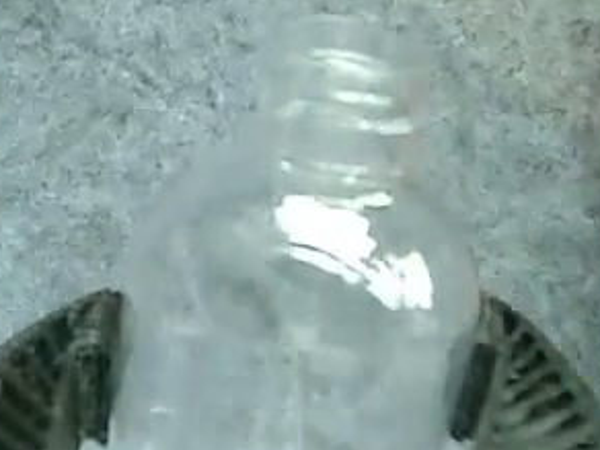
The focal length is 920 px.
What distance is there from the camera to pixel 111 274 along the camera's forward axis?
249mm

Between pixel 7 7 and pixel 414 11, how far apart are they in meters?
0.12

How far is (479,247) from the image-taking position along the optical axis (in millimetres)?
268

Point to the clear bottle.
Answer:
[290, 444]

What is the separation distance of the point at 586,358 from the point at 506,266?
3.3 cm

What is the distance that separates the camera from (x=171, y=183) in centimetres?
25.4

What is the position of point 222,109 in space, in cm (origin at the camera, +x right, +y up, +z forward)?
(-2.2, 3.3, 26.0)

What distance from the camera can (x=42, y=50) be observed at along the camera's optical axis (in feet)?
0.83

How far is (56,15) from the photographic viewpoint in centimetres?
25.4

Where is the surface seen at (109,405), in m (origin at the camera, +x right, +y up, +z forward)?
(-0.025, -0.024, 0.123)

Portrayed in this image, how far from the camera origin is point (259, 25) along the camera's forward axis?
10.43 inches

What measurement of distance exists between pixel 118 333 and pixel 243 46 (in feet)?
0.50

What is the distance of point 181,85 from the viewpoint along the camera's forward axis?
0.26m

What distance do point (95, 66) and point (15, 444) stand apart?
17.3 cm

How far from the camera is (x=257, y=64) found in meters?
0.26
